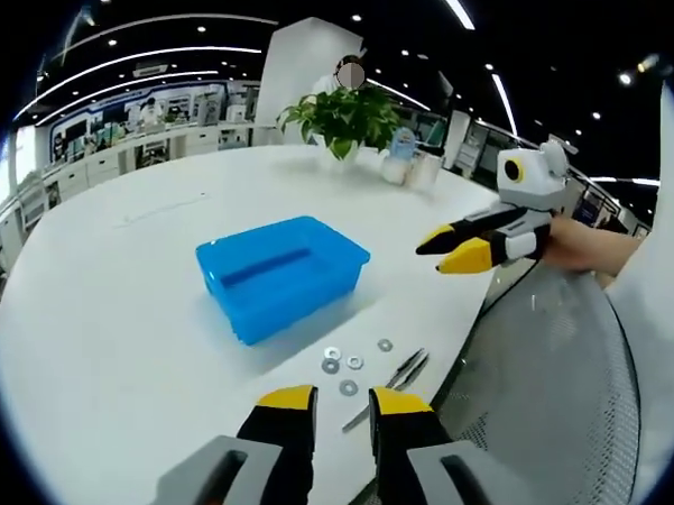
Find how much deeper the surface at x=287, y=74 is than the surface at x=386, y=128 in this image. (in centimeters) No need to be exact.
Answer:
176
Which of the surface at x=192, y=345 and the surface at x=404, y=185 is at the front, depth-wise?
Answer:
surface at x=192, y=345
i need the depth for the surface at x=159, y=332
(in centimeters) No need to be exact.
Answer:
19
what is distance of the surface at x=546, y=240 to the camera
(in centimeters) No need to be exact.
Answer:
19
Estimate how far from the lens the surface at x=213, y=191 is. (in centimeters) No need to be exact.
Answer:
52
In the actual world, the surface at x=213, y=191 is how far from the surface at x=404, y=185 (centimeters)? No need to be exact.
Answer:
60
